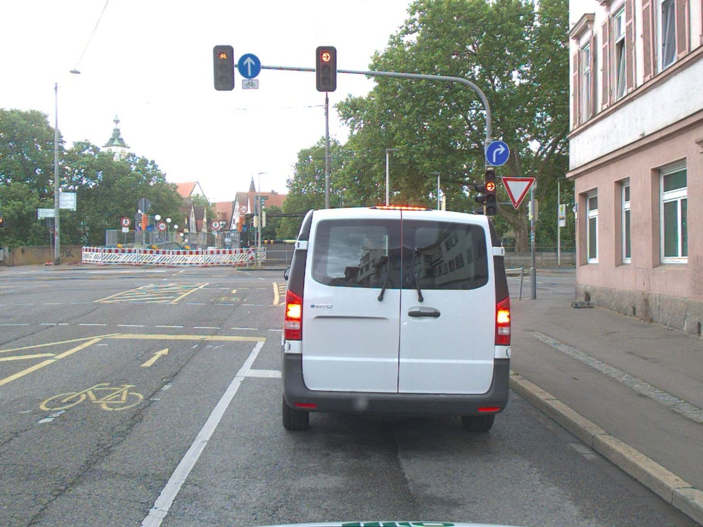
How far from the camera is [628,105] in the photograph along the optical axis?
15204 millimetres

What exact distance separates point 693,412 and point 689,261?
21.8 ft

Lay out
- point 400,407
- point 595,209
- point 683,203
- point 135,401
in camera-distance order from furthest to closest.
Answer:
point 595,209
point 683,203
point 135,401
point 400,407

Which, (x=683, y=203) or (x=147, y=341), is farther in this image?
(x=683, y=203)

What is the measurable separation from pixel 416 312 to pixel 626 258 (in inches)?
480

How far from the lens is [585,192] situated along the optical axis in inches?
729

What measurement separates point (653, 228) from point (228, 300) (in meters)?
10.9

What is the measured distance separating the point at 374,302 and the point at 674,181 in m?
10.6

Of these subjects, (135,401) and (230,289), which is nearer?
(135,401)

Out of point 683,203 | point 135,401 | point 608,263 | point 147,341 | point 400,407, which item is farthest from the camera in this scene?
point 608,263

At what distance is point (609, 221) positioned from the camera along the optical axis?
1666cm

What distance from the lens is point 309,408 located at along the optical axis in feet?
17.3

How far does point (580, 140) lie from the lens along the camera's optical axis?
18.8m

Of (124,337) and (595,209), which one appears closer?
(124,337)

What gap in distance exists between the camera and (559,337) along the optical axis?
12.2m

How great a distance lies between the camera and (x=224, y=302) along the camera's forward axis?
18512 millimetres

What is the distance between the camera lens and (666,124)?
13.3m

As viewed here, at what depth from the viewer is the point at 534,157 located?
49040mm

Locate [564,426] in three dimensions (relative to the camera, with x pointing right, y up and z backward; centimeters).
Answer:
(195, -142, -646)

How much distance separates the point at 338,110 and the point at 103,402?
130 ft

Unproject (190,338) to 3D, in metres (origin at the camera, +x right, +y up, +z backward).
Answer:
(-2.68, -1.19, -11.81)

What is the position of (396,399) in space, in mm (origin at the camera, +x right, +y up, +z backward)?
(335, -971, -5317)

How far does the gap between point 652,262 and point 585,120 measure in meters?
5.72
